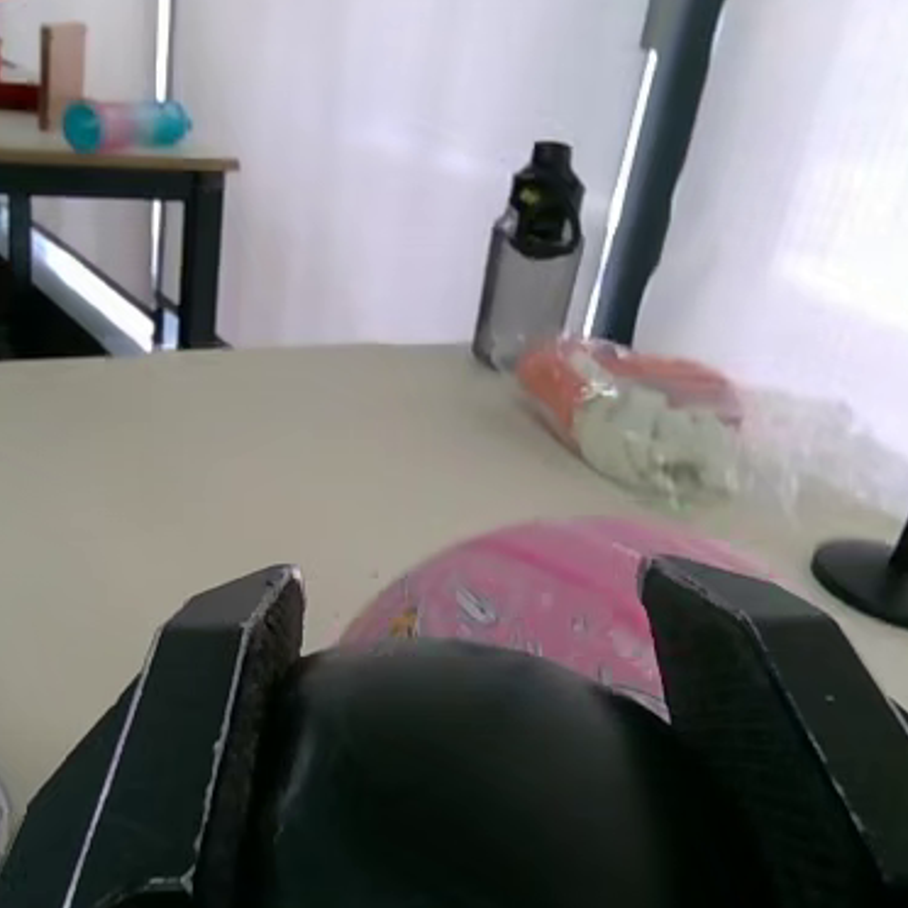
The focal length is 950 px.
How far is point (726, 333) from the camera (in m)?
1.015
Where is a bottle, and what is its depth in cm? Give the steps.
Pixel: (538, 240)
Endpoints: (517, 361), (553, 142)
Span in the image = √((553 - 517)² + (361 - 142)²) = 222 px
Actual span ≈ 20.6 cm
Distance = focal length · actual span / span in the image = 950 · 20.6 / 222 = 88.2 cm
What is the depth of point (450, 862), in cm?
6.2
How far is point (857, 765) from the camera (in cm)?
6.1
